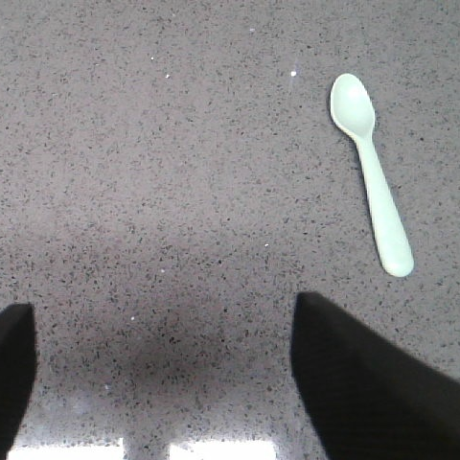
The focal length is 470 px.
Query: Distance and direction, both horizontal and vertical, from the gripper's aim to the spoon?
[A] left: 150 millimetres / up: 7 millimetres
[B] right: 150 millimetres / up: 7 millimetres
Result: B
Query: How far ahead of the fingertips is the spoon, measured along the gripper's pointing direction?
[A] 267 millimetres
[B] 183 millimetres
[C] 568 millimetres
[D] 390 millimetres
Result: A
